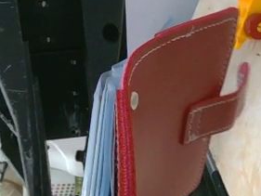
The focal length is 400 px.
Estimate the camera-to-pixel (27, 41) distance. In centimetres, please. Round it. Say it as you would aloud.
Nineteen centimetres.
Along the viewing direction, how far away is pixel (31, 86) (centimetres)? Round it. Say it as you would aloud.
Eighteen centimetres.
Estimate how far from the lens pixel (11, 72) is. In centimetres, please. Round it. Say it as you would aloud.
Seventeen centimetres.
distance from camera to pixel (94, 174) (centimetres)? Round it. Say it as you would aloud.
Ten centimetres.
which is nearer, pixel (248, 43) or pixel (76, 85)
Pixel (76, 85).
